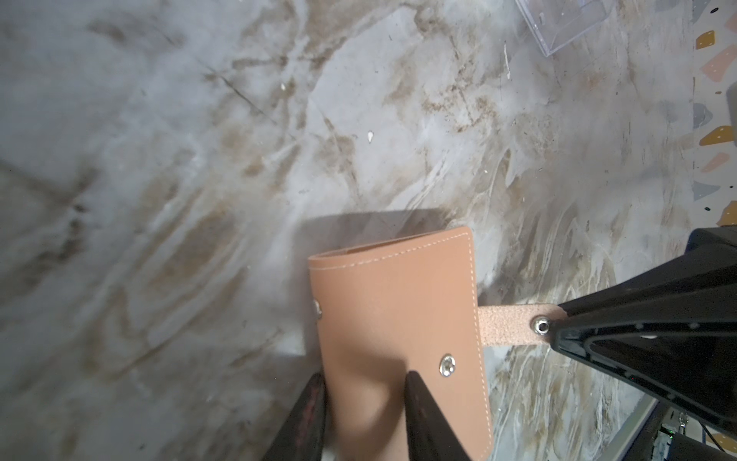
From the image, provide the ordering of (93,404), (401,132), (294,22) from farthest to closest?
(401,132) → (294,22) → (93,404)

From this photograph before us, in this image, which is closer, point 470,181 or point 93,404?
point 93,404

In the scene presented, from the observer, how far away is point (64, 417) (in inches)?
2.48

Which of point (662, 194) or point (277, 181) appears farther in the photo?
point (662, 194)

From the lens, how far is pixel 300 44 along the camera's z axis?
0.090m

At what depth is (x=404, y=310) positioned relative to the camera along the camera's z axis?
3.53 inches

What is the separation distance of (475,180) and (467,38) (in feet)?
0.219

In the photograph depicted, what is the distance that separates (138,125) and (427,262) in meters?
0.095

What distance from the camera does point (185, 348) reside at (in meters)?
0.075

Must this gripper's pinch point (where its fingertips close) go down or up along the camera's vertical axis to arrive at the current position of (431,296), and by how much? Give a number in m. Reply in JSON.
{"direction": "up", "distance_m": 0.031}

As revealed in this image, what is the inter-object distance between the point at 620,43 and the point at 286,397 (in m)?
0.356

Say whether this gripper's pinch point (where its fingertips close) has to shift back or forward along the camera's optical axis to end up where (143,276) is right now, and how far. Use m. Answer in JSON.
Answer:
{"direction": "back", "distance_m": 0.025}

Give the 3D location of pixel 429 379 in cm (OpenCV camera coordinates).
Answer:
(2.4, 4.9, 9.7)

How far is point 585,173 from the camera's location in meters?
0.200

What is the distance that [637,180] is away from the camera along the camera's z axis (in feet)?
0.834

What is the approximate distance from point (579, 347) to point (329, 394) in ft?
0.399

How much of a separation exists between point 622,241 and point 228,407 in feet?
1.074

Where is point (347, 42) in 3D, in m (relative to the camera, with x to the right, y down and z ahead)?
(-0.006, -0.070, 0.098)

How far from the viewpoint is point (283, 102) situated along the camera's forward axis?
0.286 ft

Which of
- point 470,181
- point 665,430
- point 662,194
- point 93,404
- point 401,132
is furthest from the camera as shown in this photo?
point 662,194

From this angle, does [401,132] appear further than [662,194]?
No

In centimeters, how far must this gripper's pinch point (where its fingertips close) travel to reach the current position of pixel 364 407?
1.2

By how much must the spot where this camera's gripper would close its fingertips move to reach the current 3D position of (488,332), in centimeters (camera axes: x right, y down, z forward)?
(6.1, -0.8, 3.2)

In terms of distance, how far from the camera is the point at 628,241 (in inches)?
9.70

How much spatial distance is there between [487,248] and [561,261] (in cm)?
8.4

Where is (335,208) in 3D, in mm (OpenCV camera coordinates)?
(-11, -11, 97)

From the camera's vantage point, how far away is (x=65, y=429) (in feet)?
0.207
